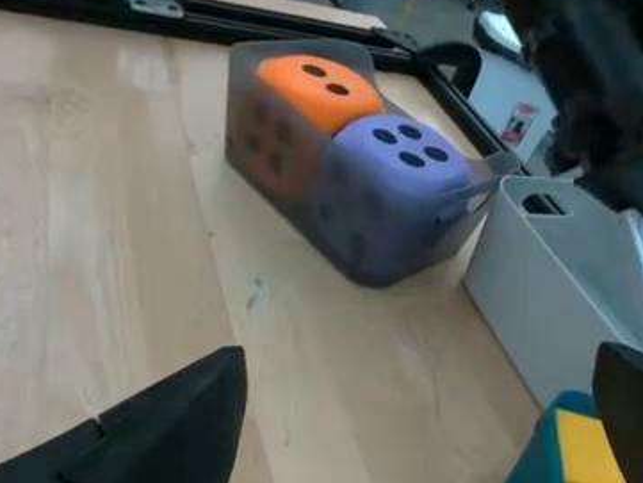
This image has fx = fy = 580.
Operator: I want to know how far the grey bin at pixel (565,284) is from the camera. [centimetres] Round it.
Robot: 31 cm, roughly.
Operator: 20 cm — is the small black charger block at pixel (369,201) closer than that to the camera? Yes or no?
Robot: This photo doesn't show any small black charger block.
